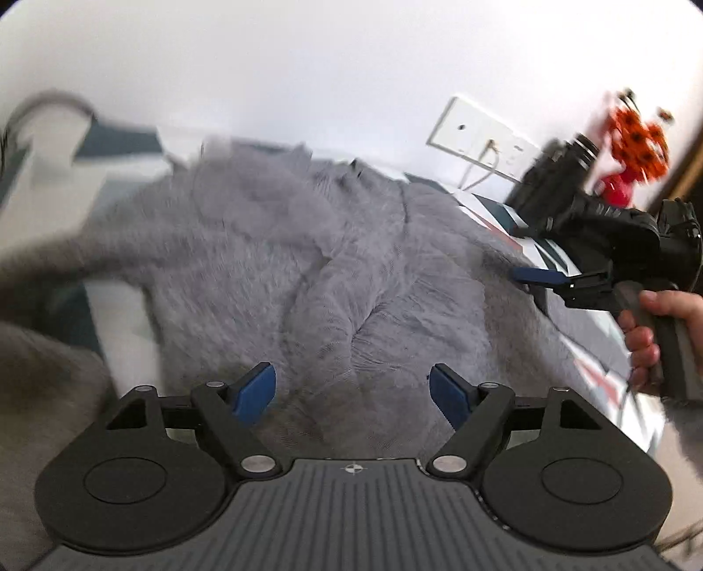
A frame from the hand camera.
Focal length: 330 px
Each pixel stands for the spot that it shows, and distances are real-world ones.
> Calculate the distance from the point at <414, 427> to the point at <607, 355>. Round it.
roughly 42 cm
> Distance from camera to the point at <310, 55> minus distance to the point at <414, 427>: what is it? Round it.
About 14 cm.
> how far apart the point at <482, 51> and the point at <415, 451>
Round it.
52 cm
